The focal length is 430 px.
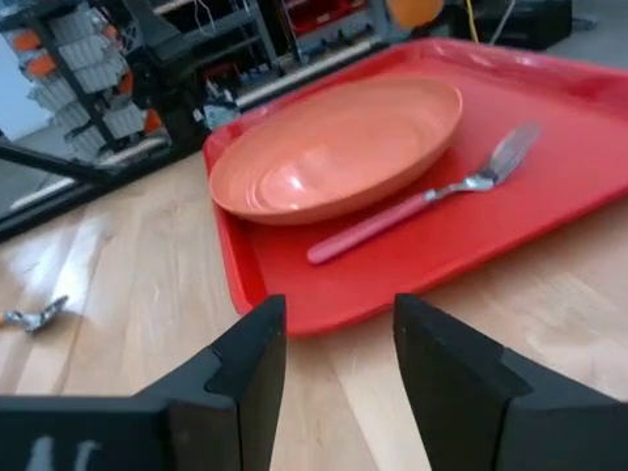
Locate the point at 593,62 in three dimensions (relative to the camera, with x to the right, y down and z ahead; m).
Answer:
(1.471, -0.915, 2.278)

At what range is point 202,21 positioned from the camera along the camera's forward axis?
11.894ft

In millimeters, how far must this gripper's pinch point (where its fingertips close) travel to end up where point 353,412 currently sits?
125

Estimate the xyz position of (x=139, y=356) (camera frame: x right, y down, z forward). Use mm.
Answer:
(-126, 87, 299)

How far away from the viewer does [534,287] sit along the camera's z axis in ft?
0.780

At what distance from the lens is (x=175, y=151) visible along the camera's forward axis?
0.604 meters

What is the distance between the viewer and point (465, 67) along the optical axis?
1.683 feet

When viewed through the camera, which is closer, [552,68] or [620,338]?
[620,338]

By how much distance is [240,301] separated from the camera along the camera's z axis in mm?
273

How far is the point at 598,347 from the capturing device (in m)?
0.199

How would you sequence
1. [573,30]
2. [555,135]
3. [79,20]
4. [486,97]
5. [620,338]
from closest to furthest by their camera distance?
[620,338] → [555,135] → [486,97] → [79,20] → [573,30]

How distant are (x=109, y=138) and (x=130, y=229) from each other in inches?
89.72

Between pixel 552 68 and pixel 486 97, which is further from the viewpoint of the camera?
pixel 486 97

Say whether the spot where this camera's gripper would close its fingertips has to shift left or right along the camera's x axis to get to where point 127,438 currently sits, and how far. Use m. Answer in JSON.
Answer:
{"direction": "left", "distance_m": 0.022}

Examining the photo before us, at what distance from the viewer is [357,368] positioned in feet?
0.763

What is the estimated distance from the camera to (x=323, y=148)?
0.462m

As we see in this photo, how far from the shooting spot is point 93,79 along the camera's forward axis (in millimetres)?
2258

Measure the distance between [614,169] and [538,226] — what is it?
0.095 meters

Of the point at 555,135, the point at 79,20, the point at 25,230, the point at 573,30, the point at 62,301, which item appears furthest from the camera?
the point at 573,30

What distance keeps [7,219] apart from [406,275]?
60.6 cm

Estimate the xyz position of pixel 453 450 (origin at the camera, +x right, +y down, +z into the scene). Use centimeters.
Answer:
(2.4, 3.8, 7.4)

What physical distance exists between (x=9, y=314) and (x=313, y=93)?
17.88 inches

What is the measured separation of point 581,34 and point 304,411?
10.358 ft

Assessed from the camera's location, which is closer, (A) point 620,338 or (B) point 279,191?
(A) point 620,338

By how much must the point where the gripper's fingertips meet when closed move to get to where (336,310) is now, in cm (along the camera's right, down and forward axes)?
(0.8, 2.8, 15.8)

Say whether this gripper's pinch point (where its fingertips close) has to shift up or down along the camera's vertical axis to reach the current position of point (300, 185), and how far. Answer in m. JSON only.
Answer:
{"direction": "up", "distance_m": 0.068}

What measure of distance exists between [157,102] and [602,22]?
3.062 m
